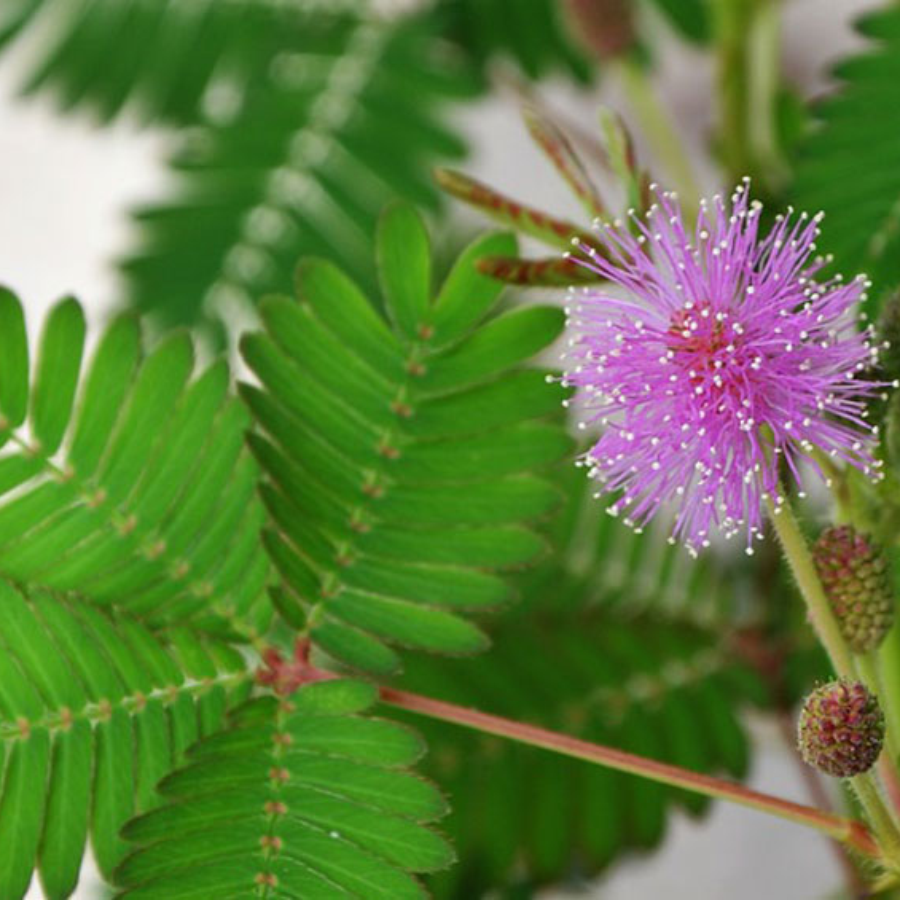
1. Report the longest visible dimension of the hairy stem at (x=639, y=766). (in meters) Return JSON.
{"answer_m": 0.032}
2. Estimate the physical length of the green leaflet at (x=402, y=448) from the picture. (in meters) Return JSON.
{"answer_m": 0.030}
3. width of the green leaflet at (x=402, y=448), in meters? Return JSON.
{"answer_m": 0.021}
4. Test: the pink flower width greater than 0.03 metres? Return JSON.
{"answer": false}
5. I need the width of the hairy stem at (x=639, y=766). (in meters) Return JSON.
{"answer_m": 0.001}
